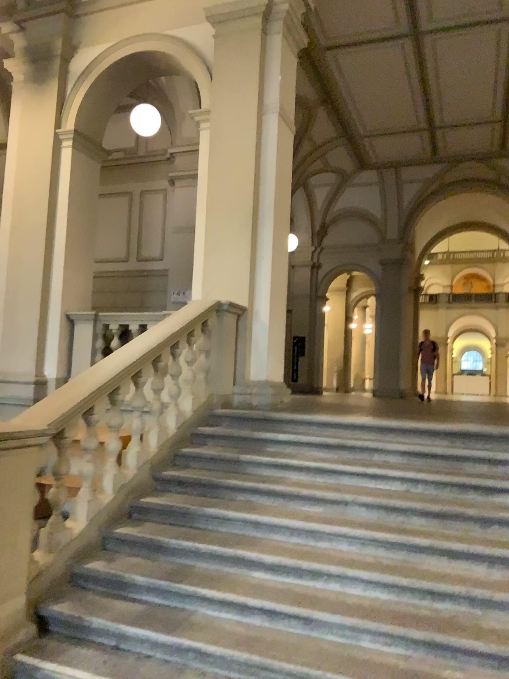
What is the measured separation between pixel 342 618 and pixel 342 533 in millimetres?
646

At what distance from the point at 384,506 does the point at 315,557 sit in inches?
26.3

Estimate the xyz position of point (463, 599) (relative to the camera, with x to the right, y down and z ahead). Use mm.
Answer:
(1093, 1373, 2980)

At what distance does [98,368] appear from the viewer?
12.7 ft

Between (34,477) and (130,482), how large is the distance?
115 centimetres

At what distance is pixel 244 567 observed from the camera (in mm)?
3385

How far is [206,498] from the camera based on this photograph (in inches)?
158

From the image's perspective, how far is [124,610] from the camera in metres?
3.15

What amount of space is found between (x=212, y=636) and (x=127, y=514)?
4.19 feet

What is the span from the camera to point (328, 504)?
3.88 metres

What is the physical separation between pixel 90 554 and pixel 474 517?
2431mm

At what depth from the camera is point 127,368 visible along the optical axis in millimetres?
4047

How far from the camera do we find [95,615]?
3115 mm

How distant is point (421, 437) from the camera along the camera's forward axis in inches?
178

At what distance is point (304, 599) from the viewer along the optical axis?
122 inches

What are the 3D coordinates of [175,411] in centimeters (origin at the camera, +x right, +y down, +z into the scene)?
(-68, 62, 478)

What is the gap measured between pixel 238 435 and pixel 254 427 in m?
0.19

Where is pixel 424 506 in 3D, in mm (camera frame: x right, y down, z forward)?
(1106, 1109, 3729)
